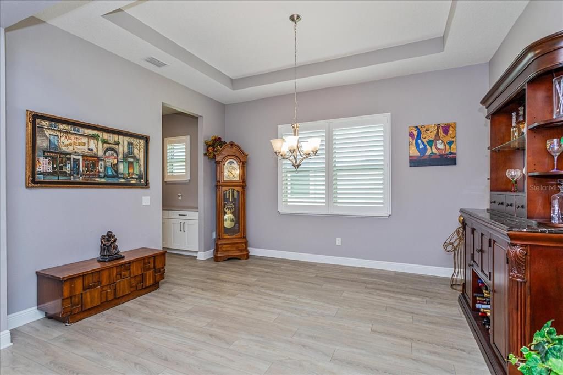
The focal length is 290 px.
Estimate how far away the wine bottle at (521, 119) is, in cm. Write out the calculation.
Edges: (521, 106), (521, 135)
Real size ≈ 26.7 cm
Apparent size = 135 - 106 = 29 px
Distance from the camera = focal length * real size / apparent size = 290 * 26.7 / 29 = 267.0 cm
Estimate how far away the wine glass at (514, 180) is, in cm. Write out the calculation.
Edges: (514, 168), (514, 192)
Real size ≈ 21.2 cm
Apparent size = 192 - 168 = 24 px
Distance from the camera = focal length * real size / apparent size = 290 * 21.2 / 24 = 256.2 cm
